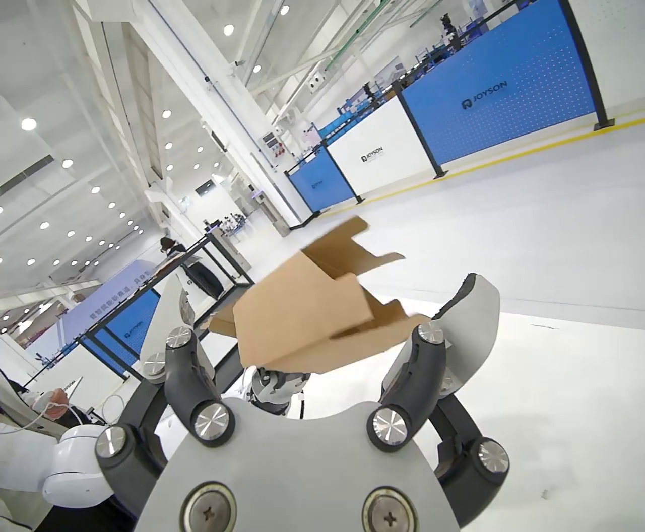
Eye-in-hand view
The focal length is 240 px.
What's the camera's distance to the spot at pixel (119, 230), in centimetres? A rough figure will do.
532 centimetres.
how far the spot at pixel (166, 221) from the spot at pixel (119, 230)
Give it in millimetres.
986 millimetres.
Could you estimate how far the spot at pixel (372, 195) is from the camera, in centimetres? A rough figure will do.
387 centimetres.
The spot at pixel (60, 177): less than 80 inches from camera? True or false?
False.
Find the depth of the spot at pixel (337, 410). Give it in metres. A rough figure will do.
0.46 metres.
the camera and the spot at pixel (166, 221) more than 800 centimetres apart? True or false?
False.
